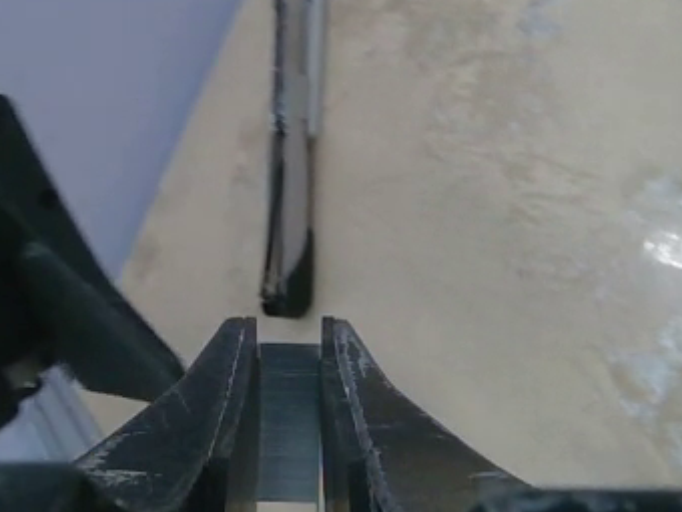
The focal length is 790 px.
closest to cam between the spot at pixel (568, 243) and the spot at pixel (392, 231)?
spot at pixel (568, 243)
What's the z-distance of the spot at pixel (548, 310) from the camera, in cm?
39.8
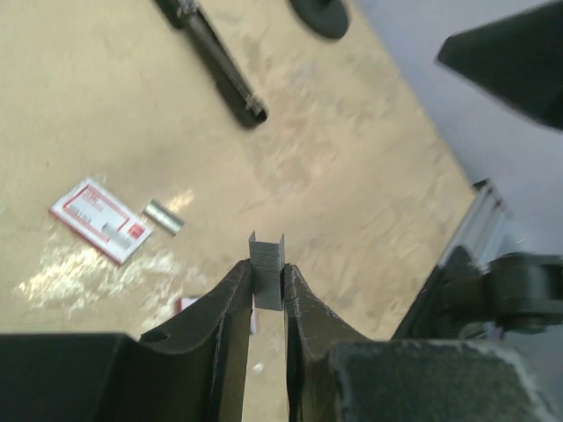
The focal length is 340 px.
closest to cam between the spot at pixel (513, 20) and the spot at pixel (99, 18)?
spot at pixel (513, 20)
What's the z-distance of the spot at pixel (303, 18) from the camera, in cm?
49.6
